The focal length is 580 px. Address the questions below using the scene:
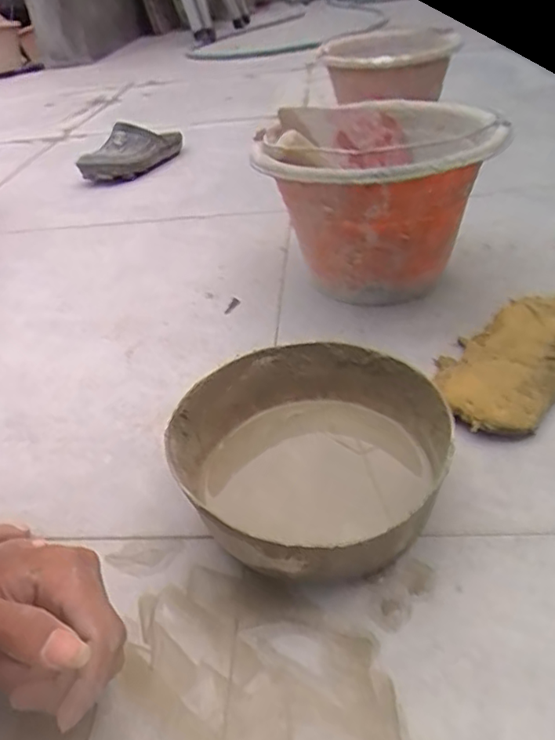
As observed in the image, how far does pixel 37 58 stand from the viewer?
211.5 centimetres

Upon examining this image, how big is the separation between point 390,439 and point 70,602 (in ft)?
0.818

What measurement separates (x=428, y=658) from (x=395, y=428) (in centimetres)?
16.5

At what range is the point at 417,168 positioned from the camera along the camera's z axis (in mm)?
482

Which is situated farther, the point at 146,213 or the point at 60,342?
the point at 146,213

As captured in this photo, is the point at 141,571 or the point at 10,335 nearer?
the point at 141,571

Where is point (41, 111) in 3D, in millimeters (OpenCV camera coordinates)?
(-629, -688, 1555)

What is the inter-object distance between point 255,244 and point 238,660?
0.553 metres

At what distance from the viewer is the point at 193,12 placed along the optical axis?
1.932 metres

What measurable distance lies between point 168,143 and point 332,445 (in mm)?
804

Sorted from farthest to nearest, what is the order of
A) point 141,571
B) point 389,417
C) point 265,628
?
1. point 389,417
2. point 141,571
3. point 265,628

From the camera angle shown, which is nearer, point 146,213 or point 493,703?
point 493,703

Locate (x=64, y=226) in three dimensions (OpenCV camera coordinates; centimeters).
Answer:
(-33.3, -22.5, 91.3)

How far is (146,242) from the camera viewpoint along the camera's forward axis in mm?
813

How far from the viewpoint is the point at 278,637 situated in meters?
0.341

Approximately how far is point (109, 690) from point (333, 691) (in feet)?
0.408

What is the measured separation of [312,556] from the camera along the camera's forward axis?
0.321 metres

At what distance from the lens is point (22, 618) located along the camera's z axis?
0.267 m

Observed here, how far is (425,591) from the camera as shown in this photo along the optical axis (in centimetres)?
35.4

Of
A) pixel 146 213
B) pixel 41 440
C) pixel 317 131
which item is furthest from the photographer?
pixel 146 213

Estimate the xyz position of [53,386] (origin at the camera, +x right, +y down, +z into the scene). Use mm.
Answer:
(-217, 16, 567)

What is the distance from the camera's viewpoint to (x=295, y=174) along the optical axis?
0.517 metres

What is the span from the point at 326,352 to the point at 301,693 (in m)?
0.243
